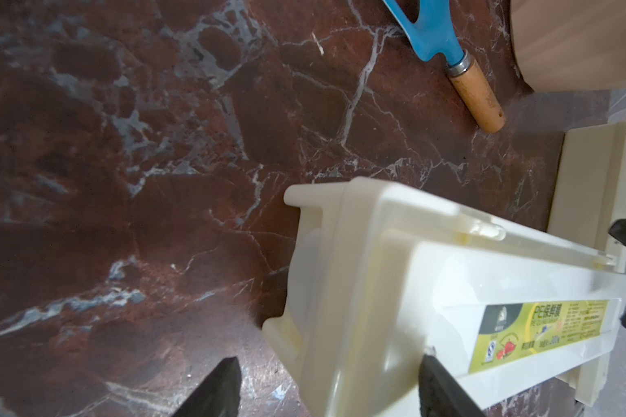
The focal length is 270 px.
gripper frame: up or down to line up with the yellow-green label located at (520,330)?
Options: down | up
down
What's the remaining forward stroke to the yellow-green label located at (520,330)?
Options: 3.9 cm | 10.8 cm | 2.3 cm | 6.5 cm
3.9 cm
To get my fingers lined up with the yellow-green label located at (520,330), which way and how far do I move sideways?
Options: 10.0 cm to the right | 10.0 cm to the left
10.0 cm to the right
